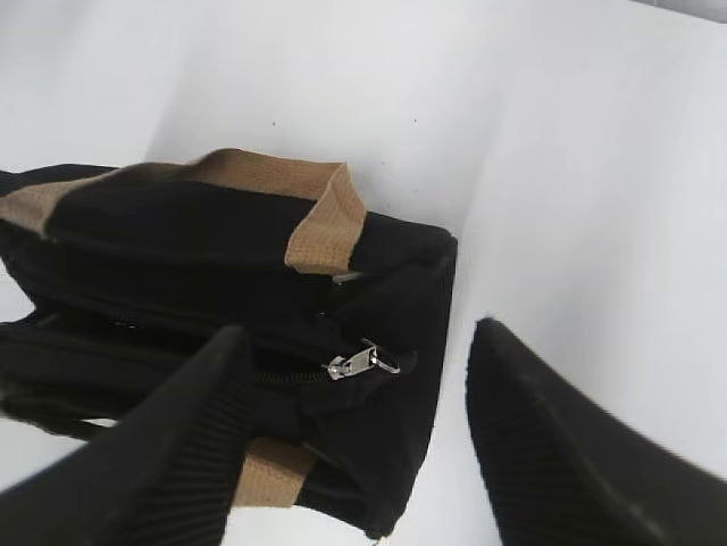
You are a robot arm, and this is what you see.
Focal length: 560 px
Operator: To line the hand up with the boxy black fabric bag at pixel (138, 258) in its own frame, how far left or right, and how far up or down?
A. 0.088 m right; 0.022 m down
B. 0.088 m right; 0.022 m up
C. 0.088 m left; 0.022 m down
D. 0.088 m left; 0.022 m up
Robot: C. 0.088 m left; 0.022 m down
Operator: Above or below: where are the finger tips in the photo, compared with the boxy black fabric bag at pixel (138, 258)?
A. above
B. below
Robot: B. below
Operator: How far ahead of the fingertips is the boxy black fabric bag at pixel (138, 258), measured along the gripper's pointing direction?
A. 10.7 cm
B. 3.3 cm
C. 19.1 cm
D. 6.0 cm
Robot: A. 10.7 cm
